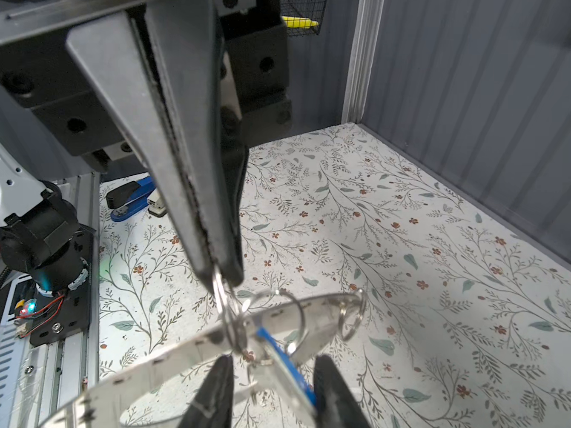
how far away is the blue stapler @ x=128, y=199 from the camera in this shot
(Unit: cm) 55.2 centimeters
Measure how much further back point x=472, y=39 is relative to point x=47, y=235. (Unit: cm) 19.9 centimeters
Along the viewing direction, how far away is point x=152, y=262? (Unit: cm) 48.4 centimeters
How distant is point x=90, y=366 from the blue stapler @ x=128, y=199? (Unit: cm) 28.8 centimeters
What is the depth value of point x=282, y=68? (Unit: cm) 12.5 centimeters
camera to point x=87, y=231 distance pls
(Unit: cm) 50.6 centimeters
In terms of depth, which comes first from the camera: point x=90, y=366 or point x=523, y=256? point x=90, y=366
